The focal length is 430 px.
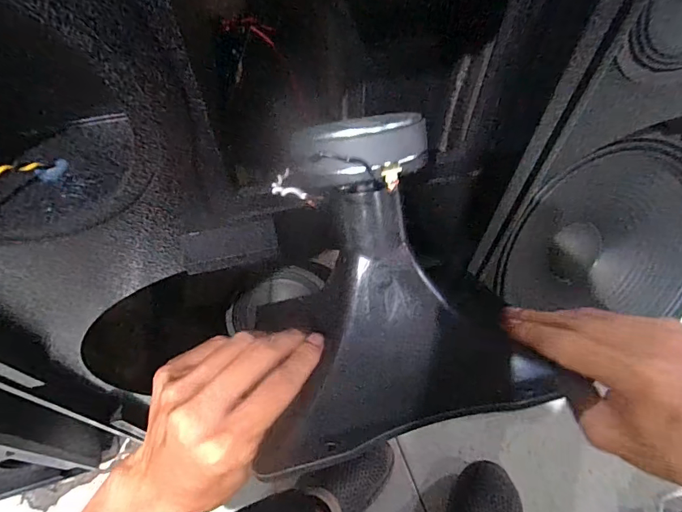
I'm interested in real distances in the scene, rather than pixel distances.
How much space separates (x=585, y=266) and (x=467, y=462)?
0.350 metres

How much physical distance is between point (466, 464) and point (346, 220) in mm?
528

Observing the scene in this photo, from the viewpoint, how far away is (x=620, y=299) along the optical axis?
659 millimetres

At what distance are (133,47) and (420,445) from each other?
0.617 metres

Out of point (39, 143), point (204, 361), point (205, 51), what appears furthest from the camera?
point (205, 51)

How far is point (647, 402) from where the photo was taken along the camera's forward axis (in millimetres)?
200

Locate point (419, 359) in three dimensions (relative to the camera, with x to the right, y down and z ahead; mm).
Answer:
(46, 60, 245)

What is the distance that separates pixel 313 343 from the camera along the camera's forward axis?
10.22 inches

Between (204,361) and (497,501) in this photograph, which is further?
(497,501)

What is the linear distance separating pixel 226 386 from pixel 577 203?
0.560 meters

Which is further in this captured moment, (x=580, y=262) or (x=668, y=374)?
(x=580, y=262)

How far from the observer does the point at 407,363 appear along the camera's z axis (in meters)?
0.245

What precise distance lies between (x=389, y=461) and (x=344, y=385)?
16.96 inches

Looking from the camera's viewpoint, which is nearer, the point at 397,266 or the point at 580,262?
the point at 397,266

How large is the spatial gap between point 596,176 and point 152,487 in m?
0.607

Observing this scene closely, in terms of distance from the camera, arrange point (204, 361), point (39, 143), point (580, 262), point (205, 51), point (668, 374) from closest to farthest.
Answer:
point (668, 374) < point (204, 361) < point (39, 143) < point (205, 51) < point (580, 262)

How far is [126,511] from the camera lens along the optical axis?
0.248 meters

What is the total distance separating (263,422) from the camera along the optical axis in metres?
0.221

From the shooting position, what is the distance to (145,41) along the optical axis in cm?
26.9

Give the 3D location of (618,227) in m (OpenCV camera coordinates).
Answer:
(0.407, -0.042, 0.612)

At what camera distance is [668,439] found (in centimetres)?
20.3

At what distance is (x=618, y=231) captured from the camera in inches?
24.29

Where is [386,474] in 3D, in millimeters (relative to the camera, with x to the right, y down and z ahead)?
(66, 315, 609)
